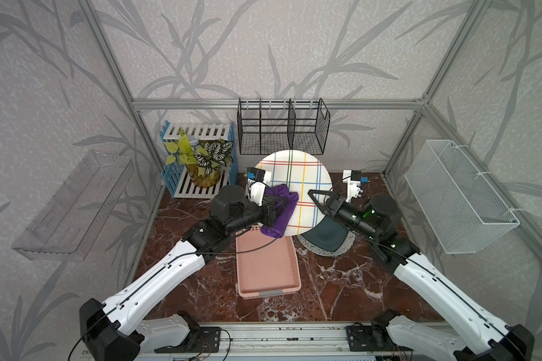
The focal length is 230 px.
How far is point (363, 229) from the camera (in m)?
0.58
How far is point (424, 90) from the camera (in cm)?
93.6
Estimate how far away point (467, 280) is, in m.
0.79
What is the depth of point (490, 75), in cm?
71.2
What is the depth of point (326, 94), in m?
0.96
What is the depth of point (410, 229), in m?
1.06
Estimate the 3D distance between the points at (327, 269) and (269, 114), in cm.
68.6
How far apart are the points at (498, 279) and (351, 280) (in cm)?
41.3
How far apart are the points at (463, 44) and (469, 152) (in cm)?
36.6
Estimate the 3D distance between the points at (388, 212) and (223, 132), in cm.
73.0
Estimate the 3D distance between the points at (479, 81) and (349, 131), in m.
0.46
